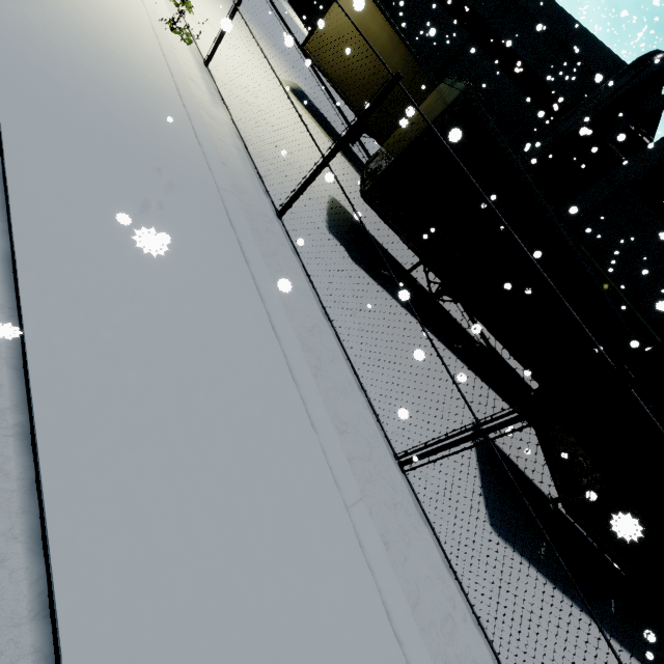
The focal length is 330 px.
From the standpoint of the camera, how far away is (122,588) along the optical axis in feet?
6.90

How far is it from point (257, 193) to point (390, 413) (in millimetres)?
4876

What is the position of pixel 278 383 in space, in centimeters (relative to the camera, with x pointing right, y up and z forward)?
(-65, -62, 401)

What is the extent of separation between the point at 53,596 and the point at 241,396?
1.90 m

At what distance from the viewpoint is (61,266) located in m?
2.91

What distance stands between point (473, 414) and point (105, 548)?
4.05 m

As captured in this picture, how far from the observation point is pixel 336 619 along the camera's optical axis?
9.73ft

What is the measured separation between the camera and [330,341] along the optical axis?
5.55 m

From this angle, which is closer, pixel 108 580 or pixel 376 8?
pixel 108 580

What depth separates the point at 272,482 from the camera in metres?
3.24

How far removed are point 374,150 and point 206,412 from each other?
19393mm

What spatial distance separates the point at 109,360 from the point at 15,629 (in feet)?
5.56

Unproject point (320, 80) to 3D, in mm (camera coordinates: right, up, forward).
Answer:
(-698, 14718, 19422)

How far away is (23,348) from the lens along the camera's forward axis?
247cm

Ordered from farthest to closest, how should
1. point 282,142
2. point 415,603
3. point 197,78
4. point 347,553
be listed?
1. point 282,142
2. point 197,78
3. point 415,603
4. point 347,553

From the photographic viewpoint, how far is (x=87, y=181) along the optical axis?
11.8ft

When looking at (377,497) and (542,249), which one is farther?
(542,249)

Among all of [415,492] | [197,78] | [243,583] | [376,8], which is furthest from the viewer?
[376,8]

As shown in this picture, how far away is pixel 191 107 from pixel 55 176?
374 cm

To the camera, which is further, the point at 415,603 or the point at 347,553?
the point at 415,603

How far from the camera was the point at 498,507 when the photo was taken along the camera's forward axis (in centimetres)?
695

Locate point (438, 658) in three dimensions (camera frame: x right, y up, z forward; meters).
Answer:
(1.19, -3.64, 3.71)

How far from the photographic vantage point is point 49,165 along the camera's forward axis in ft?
11.1
